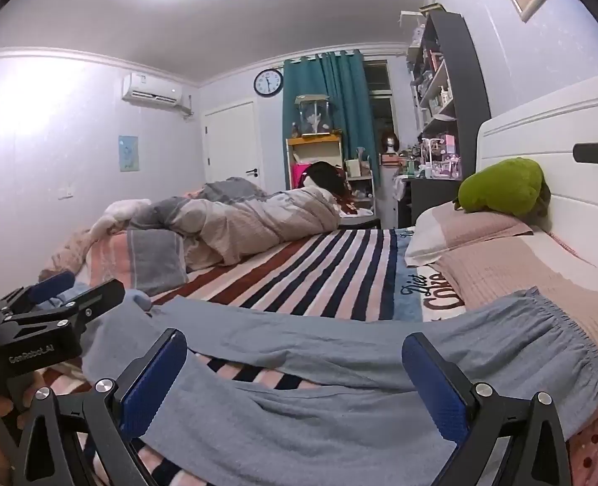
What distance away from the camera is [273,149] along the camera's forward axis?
324.8 cm

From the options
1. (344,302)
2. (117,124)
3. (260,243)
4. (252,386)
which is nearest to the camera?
(252,386)

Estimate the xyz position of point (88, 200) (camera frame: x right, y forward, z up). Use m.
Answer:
(-2.016, 1.841, 0.450)

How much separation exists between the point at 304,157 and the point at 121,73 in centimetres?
252.6

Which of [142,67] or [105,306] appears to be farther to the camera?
[142,67]

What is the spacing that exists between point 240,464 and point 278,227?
989 millimetres

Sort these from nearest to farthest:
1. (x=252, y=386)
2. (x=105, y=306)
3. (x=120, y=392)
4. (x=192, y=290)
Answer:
(x=120, y=392), (x=105, y=306), (x=252, y=386), (x=192, y=290)

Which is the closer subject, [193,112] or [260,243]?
[260,243]

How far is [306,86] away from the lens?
2.804 m

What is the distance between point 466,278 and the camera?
520mm

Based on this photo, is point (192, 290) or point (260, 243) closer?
point (192, 290)

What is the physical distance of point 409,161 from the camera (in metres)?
1.582

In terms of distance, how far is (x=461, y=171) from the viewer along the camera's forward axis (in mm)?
1305

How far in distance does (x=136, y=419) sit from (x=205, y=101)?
13.694 ft

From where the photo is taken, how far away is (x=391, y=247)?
1025mm

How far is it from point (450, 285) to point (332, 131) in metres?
2.561

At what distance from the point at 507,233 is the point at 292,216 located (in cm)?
89.6

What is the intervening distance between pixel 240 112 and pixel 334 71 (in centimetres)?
140.3

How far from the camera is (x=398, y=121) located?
271.7 cm

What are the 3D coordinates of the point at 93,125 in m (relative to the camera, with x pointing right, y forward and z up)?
(-2.055, 1.781, 1.245)

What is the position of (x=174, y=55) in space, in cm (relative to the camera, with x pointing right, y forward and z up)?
(-150.2, 226.8, 234.6)

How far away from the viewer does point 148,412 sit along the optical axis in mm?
69

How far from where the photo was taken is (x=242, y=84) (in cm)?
310.3
